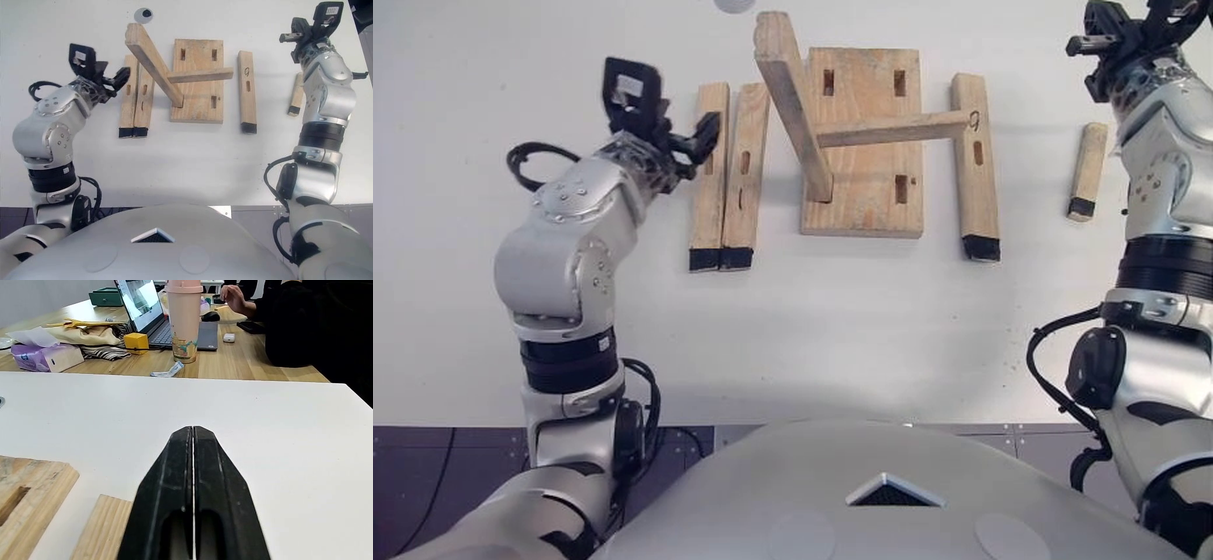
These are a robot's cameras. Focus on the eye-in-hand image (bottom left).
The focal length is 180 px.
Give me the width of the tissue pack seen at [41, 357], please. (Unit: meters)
0.056 m
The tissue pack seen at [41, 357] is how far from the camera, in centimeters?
40.2 cm
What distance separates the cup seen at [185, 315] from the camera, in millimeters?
413 mm
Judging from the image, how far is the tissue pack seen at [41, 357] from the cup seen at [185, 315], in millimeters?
344 mm
